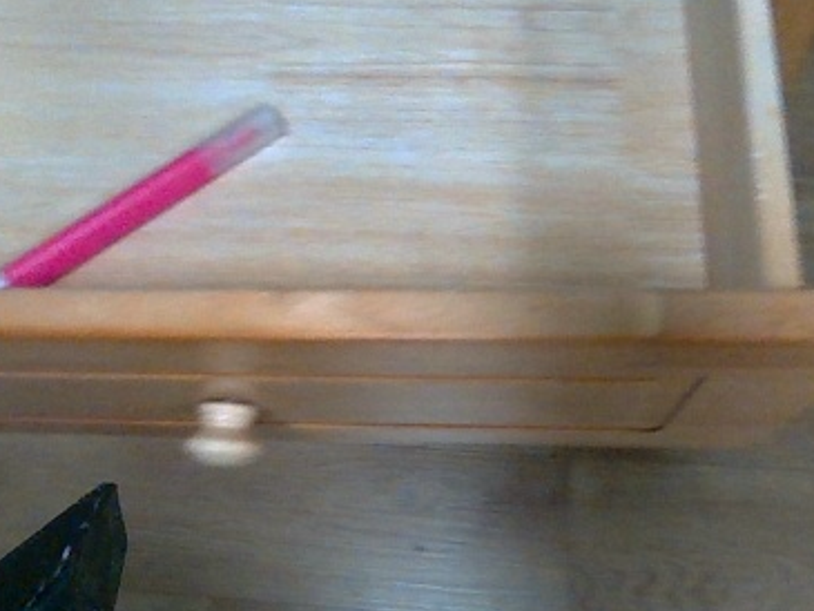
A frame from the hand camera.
Advance the TCP 50 millimetres along its approach direction: would it remain short of the open drawer at (355,348)?
A) Yes B) No
Answer: A)
Which way, and how far, should the hand shift sideways to be centered on the pink marker at (141,199)?
A) left: 113 millimetres B) right: 113 millimetres
Answer: A)
Where is the open drawer at (355,348) left-right relative to the gripper fingers, and how far in millimeters? No need to be exact.
Answer: left: 20 millimetres
Checking: how far is the pink marker at (141,199) from my camera right now?
A) 359 millimetres B) 542 millimetres
Answer: A)
